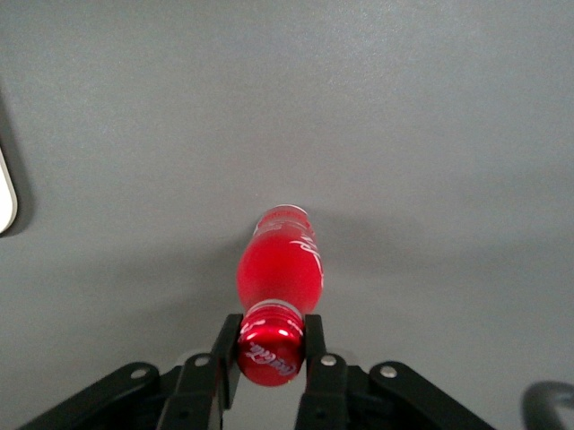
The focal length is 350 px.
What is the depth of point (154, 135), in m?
0.281
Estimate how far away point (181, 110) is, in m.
0.278
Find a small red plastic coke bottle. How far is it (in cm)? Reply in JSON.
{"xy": [280, 270], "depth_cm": 16.7}
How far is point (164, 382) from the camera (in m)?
0.105
